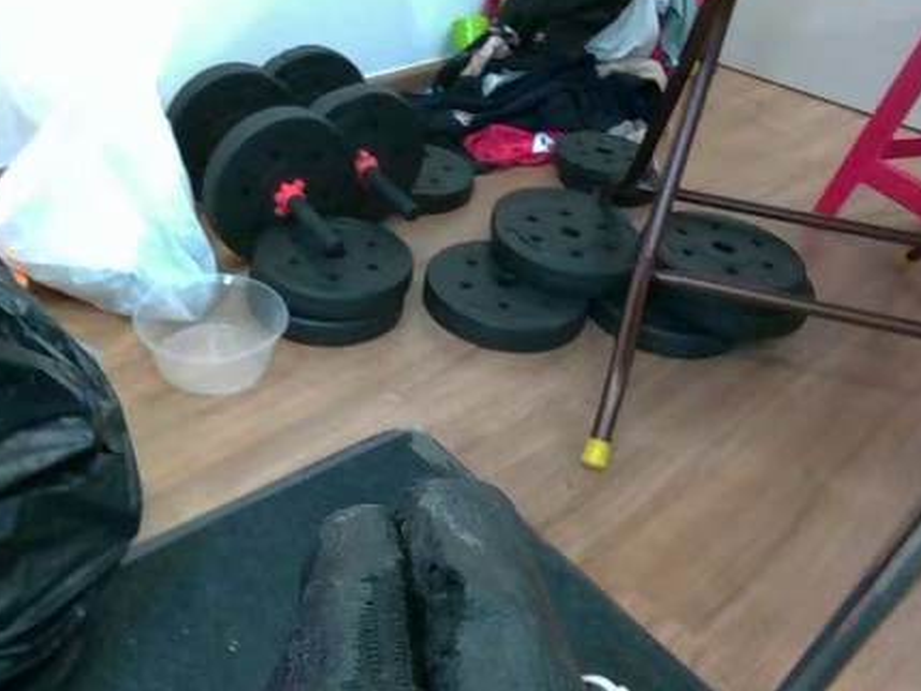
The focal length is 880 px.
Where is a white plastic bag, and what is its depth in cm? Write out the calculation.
Location: (93, 213)
Endpoints: (54, 114), (124, 312)
Span in the image = √((124 − 54)² + (312 − 114)²) = 210 px
True span ≈ 24.0 cm
Depth = focal length × true span ÷ span in the image = 880 × 24.0 ÷ 210 = 100.6 cm
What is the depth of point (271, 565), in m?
0.782
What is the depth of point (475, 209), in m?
1.352
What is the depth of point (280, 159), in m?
1.085
